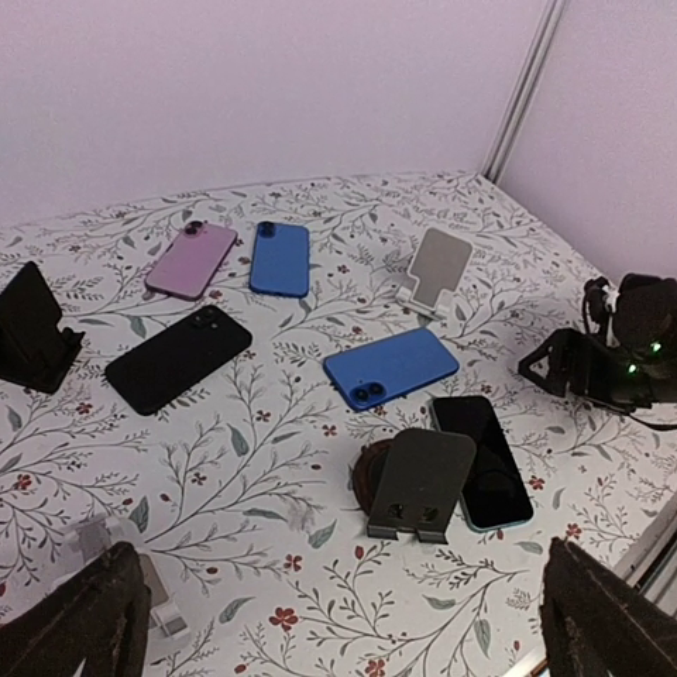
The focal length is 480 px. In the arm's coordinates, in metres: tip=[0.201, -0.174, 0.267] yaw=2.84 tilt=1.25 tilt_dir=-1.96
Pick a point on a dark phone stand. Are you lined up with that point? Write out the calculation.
Dark phone stand: at (413, 478)
Going straight down, the gripper lands at: (252, 670)
Error right in the image ~ 0.107 m
Error up in the image ~ 0.146 m
Image right, in the arm's axes = (cos(yaw), sin(yaw)) = (cos(2.84), sin(2.84)) = (-0.955, 0.297)
Image up, in the arm's axes = (-sin(yaw), cos(yaw)) = (-0.297, -0.955)
Move = error right * image right + error up * image up = 0.107 * (-0.955, 0.297) + 0.146 * (-0.297, -0.955) = (-0.146, -0.108) m
Goal = tip + move = (0.201, -0.174) + (-0.146, -0.108) = (0.055, -0.282) m
Distance to move = sqrt((-0.146)**2 + (-0.108)**2) = 0.182 m
Lined up (within 0.02 m)? 0.182 >= 0.02, so no
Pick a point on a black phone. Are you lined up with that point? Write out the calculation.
Black phone: at (495, 499)
Going straight down, the gripper lands at: (252, 670)
Error right in the image ~ 0.206 m
Error up in the image ~ 0.154 m
Image right, in the arm's axes = (cos(yaw), sin(yaw)) = (cos(2.84), sin(2.84)) = (-0.955, 0.297)
Image up, in the arm's axes = (-sin(yaw), cos(yaw)) = (-0.297, -0.955)
Move = error right * image right + error up * image up = 0.206 * (-0.955, 0.297) + 0.154 * (-0.297, -0.955) = (-0.242, -0.086) m
Goal = tip + move = (0.201, -0.174) + (-0.242, -0.086) = (-0.041, -0.260) m
Distance to move = sqrt((-0.242)**2 + (-0.086)**2) = 0.257 m
Lined up (within 0.02 m)? 0.257 >= 0.02, so no
